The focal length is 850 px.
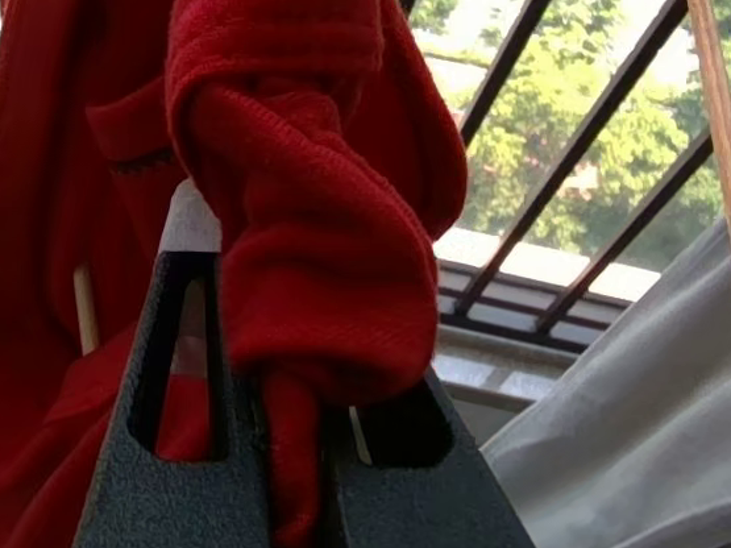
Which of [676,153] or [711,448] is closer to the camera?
[711,448]

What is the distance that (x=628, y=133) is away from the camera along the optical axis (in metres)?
1.055

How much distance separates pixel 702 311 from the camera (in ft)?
2.193

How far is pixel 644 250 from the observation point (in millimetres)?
1214

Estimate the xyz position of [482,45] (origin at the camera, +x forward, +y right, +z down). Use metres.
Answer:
(0.945, 0.121, -0.245)

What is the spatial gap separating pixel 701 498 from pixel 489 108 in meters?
0.519

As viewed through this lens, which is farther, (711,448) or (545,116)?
(545,116)

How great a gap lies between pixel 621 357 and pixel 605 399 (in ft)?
0.129

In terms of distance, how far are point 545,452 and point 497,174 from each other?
415mm

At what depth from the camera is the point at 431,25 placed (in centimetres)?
92.7

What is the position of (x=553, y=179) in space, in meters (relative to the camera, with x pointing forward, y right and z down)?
(1.098, 0.221, -0.116)

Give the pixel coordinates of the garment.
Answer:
(312, 149)

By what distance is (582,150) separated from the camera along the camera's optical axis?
106.8 centimetres

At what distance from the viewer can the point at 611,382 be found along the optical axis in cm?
73.9

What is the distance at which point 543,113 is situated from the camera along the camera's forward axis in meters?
1.028

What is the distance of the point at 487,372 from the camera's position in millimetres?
1260
